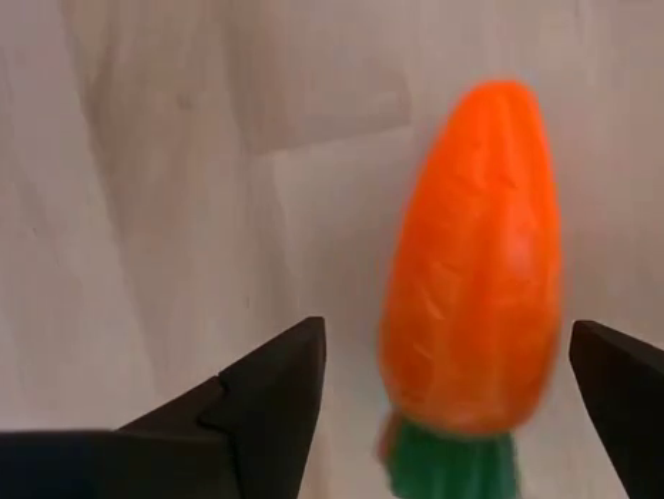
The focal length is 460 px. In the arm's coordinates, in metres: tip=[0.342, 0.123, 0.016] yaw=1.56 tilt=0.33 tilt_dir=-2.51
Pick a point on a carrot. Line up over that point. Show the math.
Carrot: pixel (473, 317)
Going straight down, the gripper lands at: (442, 338)
Gap right in the picture ≈ 0.008 m
Gap up in the picture ≈ 0.009 m
Picture right, in the arm's axes = (cos(yaw), sin(yaw)) = (cos(1.56), sin(1.56)) = (0.011, 1.000)
Picture up, in the arm's axes = (-sin(yaw), cos(yaw)) = (-1.000, 0.011)
Move = gap right * picture right + gap up * picture up = 0.008 * (0.011, 1.000) + 0.009 * (-1.000, 0.011) = (-0.009, 0.008) m
New position = tip + move = (0.342, 0.123) + (-0.009, 0.008) = (0.333, 0.131) m
Length of the move = sqrt((-0.009)^2 + 0.008^2) = 0.012 m
Already lined up (within 0.02 m)? 0.012 < 0.02, so yes
